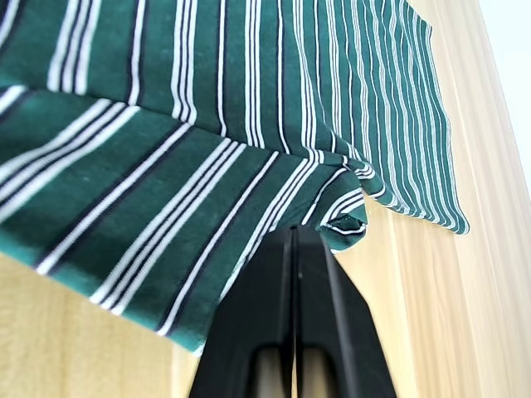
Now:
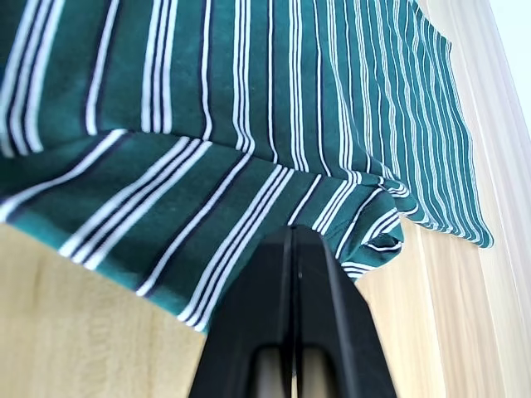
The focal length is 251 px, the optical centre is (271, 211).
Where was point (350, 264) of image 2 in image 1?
hidden
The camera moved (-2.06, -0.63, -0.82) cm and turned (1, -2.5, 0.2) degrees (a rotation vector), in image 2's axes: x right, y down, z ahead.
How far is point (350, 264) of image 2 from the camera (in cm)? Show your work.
Same point in image 1: hidden, so can't triangulate
Depth ≈ 17.0 cm
